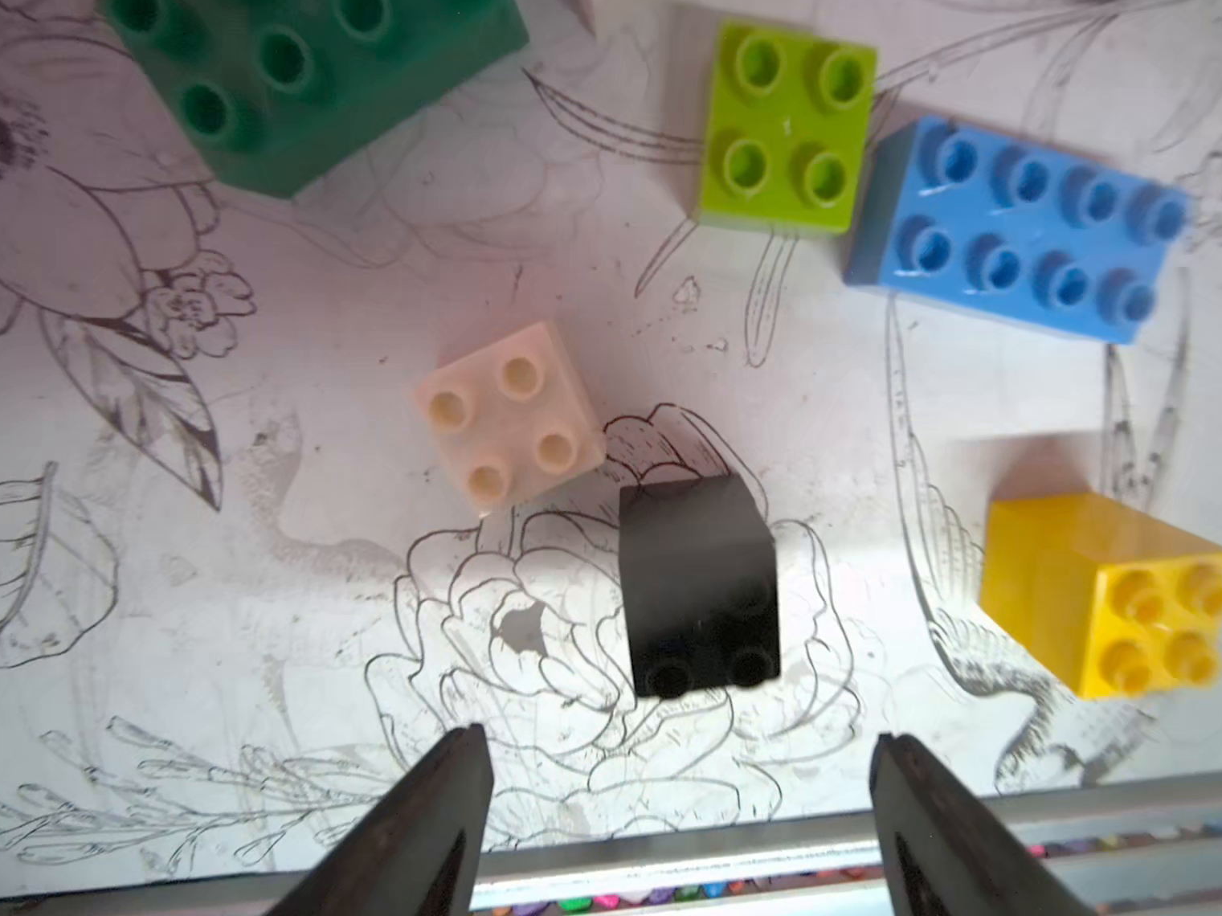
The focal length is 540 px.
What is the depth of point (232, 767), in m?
0.153
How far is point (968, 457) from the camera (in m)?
0.148
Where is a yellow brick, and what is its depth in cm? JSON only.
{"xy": [1109, 591], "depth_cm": 11.7}
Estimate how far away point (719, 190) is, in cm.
10.7
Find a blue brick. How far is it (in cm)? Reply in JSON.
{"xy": [1002, 226], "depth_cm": 11.4}
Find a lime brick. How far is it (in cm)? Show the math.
Location: (793, 86)
Opposite edges: (708, 119), (865, 139)
Size in the image = sqrt((865 - 708)^2 + (139 - 119)^2) = 158 px
Real size: about 3.1 cm
Depth = focal length * real size / size in the image = 540 * 3.1 / 158 = 10.6 cm
